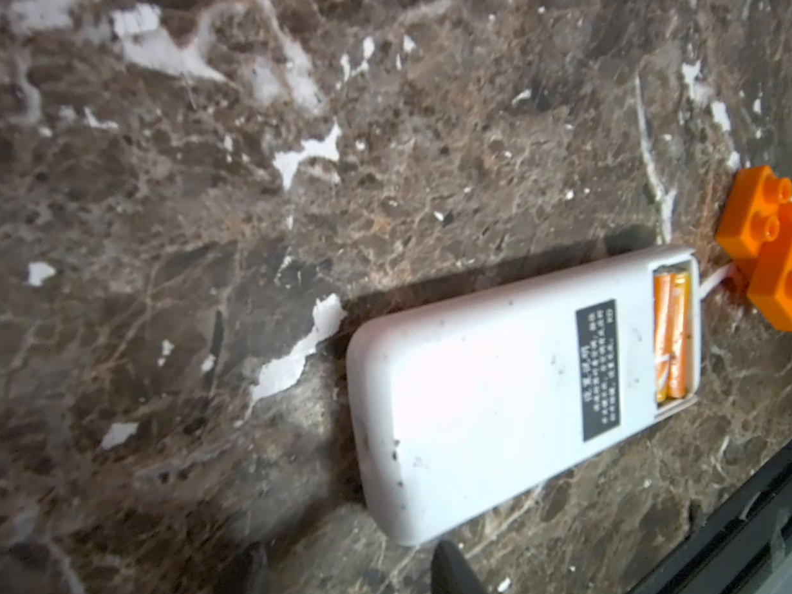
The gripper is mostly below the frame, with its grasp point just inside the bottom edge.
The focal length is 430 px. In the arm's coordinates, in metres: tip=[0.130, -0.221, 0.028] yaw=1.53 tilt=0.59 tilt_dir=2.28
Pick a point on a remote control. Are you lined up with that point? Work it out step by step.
Remote control: at (509, 399)
Going straight down, the gripper lands at: (307, 522)
Error right in the image ≈ 0.049 m
Error up in the image ≈ 0.029 m
Image right, in the arm's axes = (cos(yaw), sin(yaw)) = (cos(1.53), sin(1.53)) = (0.041, 0.999)
Image up, in the arm's axes = (-sin(yaw), cos(yaw)) = (-0.999, 0.041)
Move = error right × image right + error up × image up = 0.049 × (0.041, 0.999) + 0.029 × (-0.999, 0.041) = (-0.027, 0.050) m
New position = tip + move = (0.130, -0.221) + (-0.027, 0.050) = (0.103, -0.171) m
Length of the move = √((-0.027)² + 0.050²) = 0.057 m
Lined up (within 0.02 m)? 0.057 ≥ 0.02, so no
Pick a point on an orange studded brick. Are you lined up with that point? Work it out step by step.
Orange studded brick: at (782, 250)
Going straight down, the gripper lands at: (307, 522)
Error right in the image ≈ 0.193 m
Error up in the image ≈ 0.068 m
Image right, in the arm's axes = (cos(yaw), sin(yaw)) = (cos(1.53), sin(1.53)) = (0.041, 0.999)
Image up, in the arm's axes = (-sin(yaw), cos(yaw)) = (-0.999, 0.041)
Move = error right × image right + error up × image up = 0.193 × (0.041, 0.999) + 0.068 × (-0.999, 0.041) = (-0.060, 0.196) m
New position = tip + move = (0.130, -0.221) + (-0.060, 0.196) = (0.070, -0.025) m
Length of the move = √((-0.060)² + 0.196²) = 0.205 m
Lined up (within 0.02 m)? 0.205 ≥ 0.02, so no
